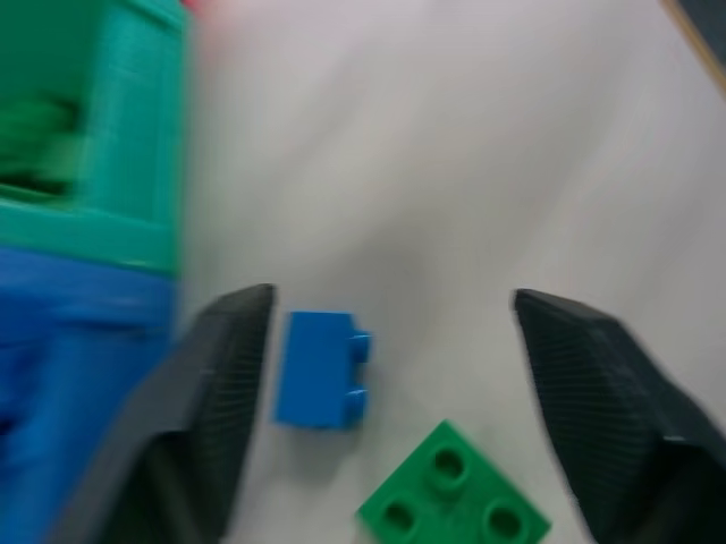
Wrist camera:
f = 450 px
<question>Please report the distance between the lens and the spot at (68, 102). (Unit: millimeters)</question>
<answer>200 mm</answer>
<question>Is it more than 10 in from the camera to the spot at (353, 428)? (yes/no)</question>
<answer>no</answer>
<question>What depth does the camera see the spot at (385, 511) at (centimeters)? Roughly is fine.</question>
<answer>11 cm</answer>
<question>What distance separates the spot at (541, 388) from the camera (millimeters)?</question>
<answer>91 mm</answer>
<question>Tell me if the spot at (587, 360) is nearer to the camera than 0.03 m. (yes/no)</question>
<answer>no</answer>
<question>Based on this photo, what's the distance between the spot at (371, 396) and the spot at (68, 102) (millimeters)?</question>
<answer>189 mm</answer>
